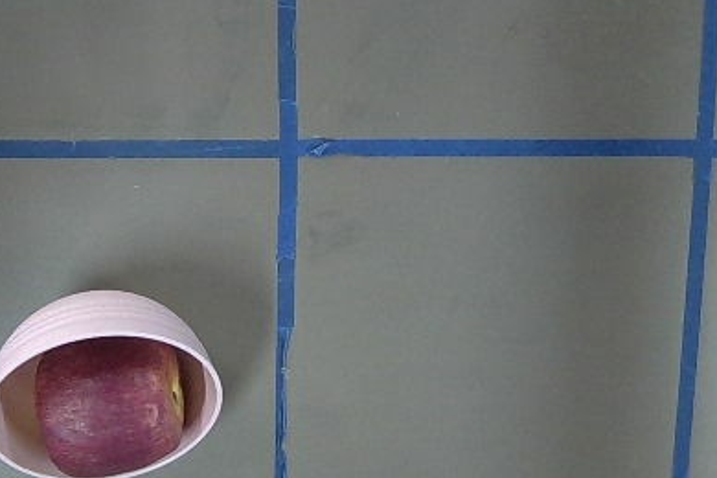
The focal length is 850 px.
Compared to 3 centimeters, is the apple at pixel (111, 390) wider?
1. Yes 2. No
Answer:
1
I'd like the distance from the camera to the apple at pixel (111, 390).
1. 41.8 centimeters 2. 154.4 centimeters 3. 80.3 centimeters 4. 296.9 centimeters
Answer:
1
